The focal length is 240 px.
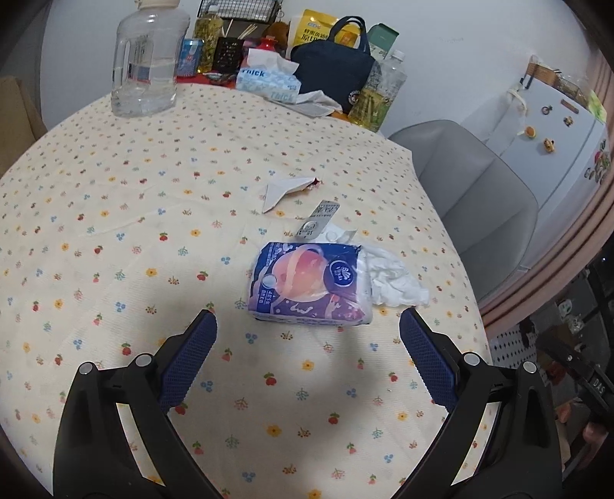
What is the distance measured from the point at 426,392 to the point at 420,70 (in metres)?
1.077

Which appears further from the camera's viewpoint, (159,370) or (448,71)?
(448,71)

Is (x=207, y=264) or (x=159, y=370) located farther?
(x=207, y=264)

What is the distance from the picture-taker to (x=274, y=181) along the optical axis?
0.235 metres

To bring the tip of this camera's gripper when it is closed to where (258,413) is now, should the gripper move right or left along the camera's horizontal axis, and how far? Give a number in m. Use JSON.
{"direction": "left", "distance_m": 0.026}

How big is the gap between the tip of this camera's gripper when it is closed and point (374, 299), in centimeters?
5.7

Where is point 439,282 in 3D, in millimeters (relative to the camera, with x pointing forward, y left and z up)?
(233, -149, -41)

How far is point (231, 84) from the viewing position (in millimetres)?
462

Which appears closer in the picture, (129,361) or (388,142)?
(129,361)

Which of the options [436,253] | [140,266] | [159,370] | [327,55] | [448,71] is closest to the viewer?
[159,370]

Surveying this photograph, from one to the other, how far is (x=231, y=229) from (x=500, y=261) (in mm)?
537

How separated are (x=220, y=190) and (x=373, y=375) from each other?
0.199 metres

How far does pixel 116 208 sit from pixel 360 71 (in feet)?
1.944

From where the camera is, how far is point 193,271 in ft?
0.481

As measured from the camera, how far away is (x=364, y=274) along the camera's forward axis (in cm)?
14.8

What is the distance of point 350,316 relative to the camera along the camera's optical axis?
0.127 metres

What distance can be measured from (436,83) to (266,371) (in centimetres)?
114.0

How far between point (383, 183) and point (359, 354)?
26.5 centimetres

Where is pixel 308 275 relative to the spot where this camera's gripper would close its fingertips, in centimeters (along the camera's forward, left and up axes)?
(1.1, -0.1, 1.7)

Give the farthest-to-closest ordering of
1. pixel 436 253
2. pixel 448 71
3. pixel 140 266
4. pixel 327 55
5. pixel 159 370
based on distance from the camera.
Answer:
pixel 448 71, pixel 327 55, pixel 436 253, pixel 140 266, pixel 159 370

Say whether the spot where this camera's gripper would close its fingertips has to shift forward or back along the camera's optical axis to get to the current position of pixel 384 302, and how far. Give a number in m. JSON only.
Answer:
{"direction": "forward", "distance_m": 0.033}

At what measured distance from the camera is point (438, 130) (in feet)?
1.713

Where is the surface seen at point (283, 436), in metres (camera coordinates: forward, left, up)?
(0.099, 0.013, -0.106)

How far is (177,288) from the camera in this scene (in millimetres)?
134

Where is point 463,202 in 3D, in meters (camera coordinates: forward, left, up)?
(0.510, -0.409, 0.114)

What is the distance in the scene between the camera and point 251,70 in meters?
0.384

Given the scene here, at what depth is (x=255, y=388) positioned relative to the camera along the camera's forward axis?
11.4cm
